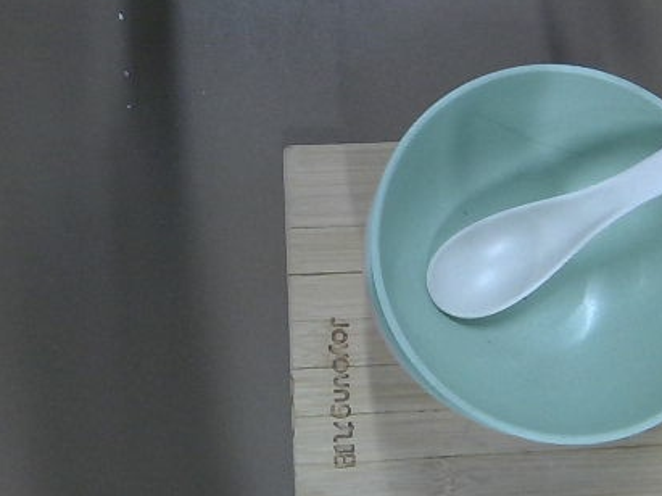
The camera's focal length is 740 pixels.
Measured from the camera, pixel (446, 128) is 27.6 cm away.
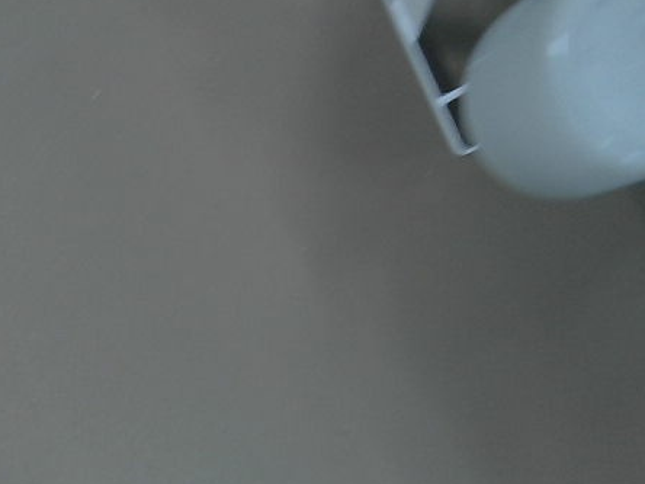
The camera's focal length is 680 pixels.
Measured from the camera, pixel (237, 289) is 34.2 cm away.
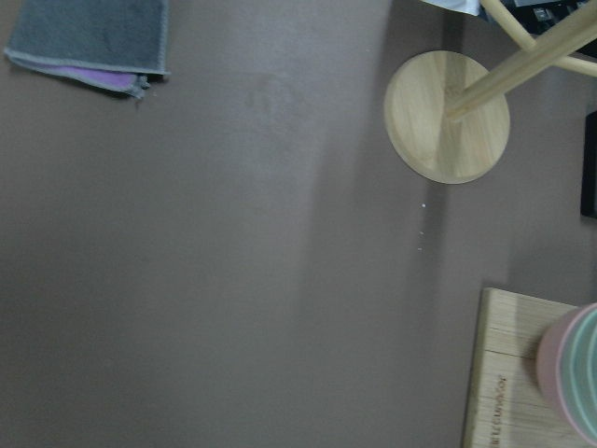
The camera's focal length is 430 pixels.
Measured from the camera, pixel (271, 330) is 39.8 cm away.
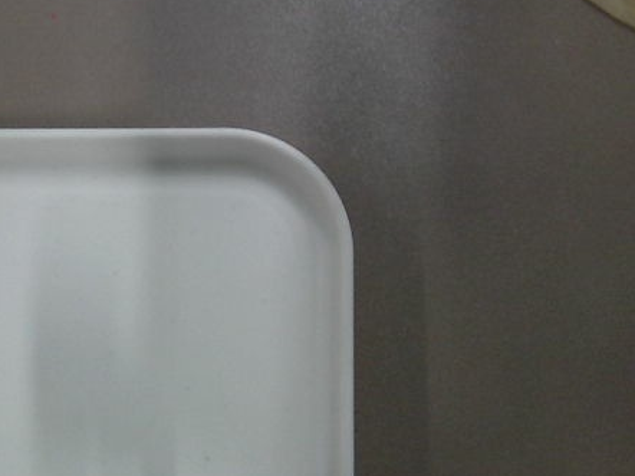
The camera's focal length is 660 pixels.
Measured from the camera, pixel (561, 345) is 18.1 cm away.
